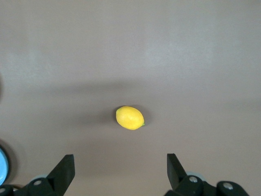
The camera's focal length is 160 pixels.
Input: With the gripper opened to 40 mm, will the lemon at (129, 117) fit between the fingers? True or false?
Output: false
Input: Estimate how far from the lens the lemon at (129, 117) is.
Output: 434 mm
